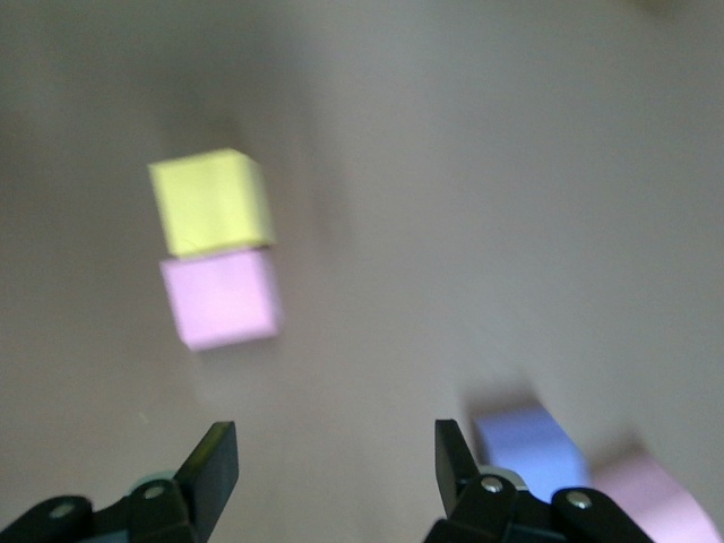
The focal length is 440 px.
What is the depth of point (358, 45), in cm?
34.6
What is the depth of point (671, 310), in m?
0.360
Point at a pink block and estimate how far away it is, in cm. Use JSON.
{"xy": [222, 294], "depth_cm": 31.2}
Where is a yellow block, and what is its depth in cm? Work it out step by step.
Pixel: (209, 192)
Endpoints: (202, 154), (220, 249)
Size in the image = √((220 - 202)² + (249 - 154)²) = 97 px
Real size ≈ 6.7 cm
Distance = focal length · real size / size in the image = 440 · 6.7 / 97 = 30.4 cm
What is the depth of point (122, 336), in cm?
37.9
